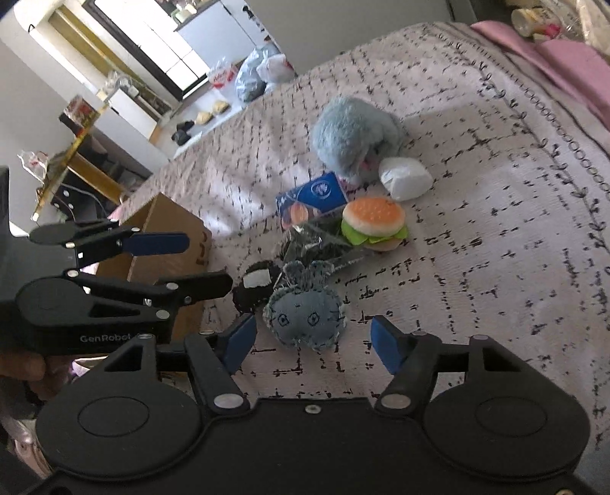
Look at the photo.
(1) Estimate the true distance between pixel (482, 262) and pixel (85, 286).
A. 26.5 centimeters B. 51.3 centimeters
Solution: A.
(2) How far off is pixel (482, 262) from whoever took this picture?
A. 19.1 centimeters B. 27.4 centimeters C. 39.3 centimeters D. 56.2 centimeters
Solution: A.
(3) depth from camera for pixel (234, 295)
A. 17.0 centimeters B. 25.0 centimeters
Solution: B.
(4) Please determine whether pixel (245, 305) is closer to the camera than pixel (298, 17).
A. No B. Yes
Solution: B.
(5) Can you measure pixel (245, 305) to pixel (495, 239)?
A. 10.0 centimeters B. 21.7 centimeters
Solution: B.
